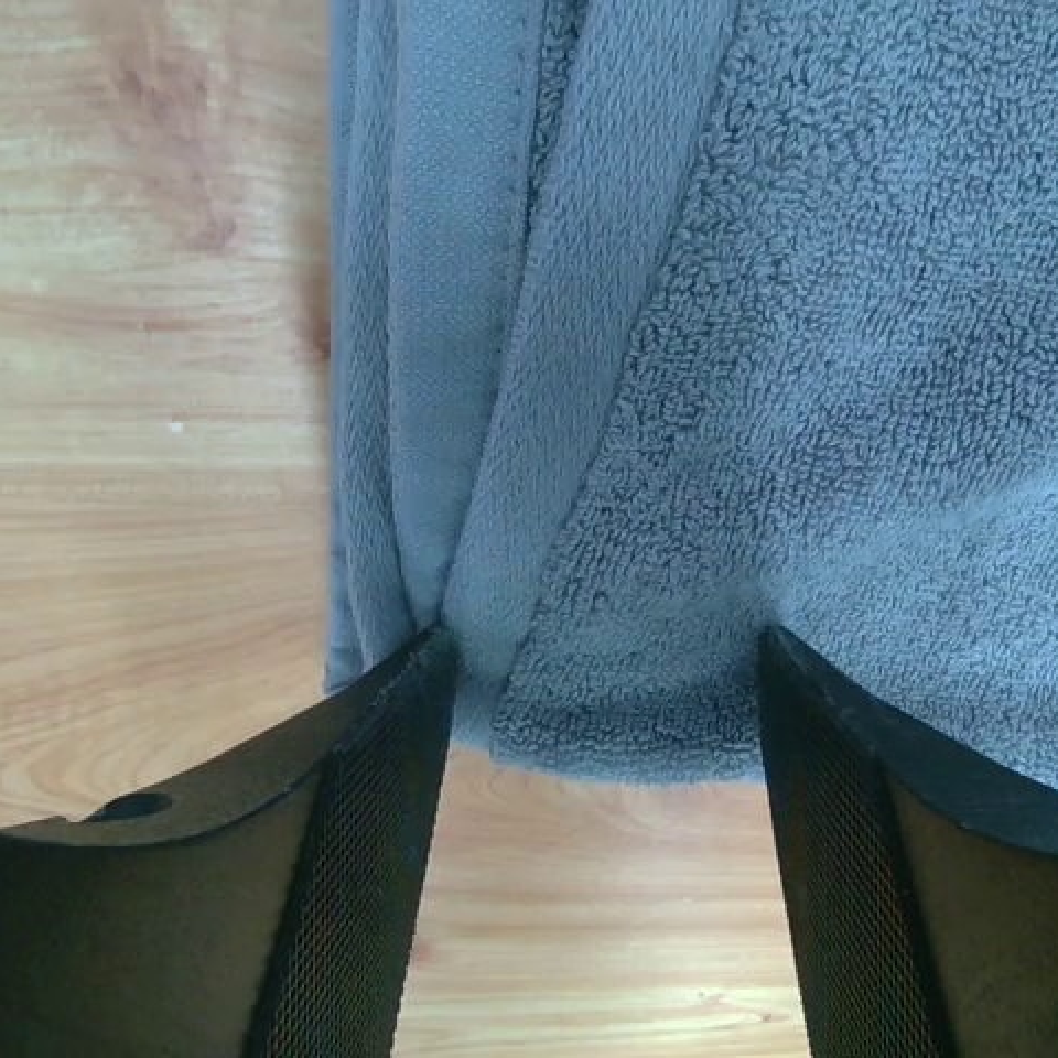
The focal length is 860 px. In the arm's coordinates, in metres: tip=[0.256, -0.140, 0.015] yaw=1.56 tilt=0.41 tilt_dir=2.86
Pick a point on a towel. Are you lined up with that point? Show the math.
Towel: at (867, 325)
Going straight down, the gripper lands at: (603, 653)
Gap right in the picture ≈ 0.039 m
Gap up in the picture ≈ 0.056 m
Picture right, in the arm's axes = (cos(yaw), sin(yaw)) = (cos(1.56), sin(1.56)) = (0.011, 1.000)
Picture up, in the arm's axes = (-sin(yaw), cos(yaw)) = (-1.000, 0.011)
Move = gap right * picture right + gap up * picture up = 0.039 * (0.011, 1.000) + 0.056 * (-1.000, 0.011) = (-0.056, 0.040) m
Target = tip + move = (0.256, -0.140) + (-0.056, 0.040) = (0.200, -0.100) m
Distance to move = sqrt((-0.056)^2 + 0.040^2) = 0.069 m
Lined up (within 0.02 m)? 0.069 >= 0.02, so no
